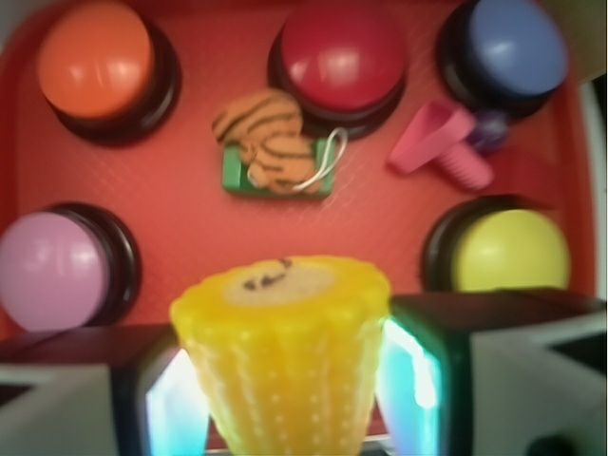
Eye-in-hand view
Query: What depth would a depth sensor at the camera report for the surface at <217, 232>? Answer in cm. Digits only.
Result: 20
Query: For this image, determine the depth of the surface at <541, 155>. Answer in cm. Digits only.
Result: 20
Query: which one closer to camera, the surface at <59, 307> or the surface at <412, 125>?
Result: surface at <59, 307>
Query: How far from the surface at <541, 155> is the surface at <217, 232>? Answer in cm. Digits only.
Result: 23
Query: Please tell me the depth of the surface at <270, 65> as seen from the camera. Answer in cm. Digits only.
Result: 18
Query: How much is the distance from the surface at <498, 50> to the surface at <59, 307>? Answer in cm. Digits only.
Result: 29
